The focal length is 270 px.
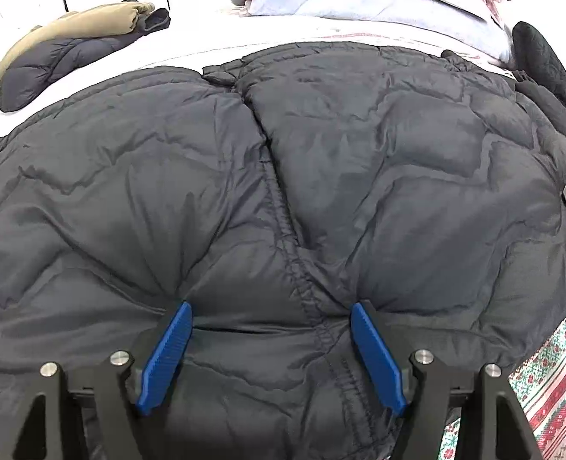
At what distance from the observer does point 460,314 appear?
0.365 feet

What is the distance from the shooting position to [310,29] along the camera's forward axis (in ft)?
1.37

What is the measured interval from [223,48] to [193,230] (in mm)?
405

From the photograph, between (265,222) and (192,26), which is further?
(192,26)

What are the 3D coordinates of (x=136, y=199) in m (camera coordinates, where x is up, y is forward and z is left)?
(0.016, 0.117, 0.073)

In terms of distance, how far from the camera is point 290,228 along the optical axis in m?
0.13

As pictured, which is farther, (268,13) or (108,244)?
(268,13)

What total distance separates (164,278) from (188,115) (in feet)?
0.33

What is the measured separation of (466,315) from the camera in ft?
0.36

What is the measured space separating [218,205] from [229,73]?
0.16m

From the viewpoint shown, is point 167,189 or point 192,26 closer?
point 167,189

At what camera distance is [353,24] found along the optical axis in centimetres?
45.0

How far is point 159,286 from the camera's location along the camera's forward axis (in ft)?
0.38

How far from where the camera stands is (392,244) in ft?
0.39

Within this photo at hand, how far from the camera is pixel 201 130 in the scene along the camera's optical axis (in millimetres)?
143

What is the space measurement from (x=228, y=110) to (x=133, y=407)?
16.2 centimetres

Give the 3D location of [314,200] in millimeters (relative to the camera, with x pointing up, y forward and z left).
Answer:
(15, 128, -16)

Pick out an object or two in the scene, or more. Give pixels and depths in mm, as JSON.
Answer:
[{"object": "large dark quilted puffer jacket", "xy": [325, 180], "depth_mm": 131}]
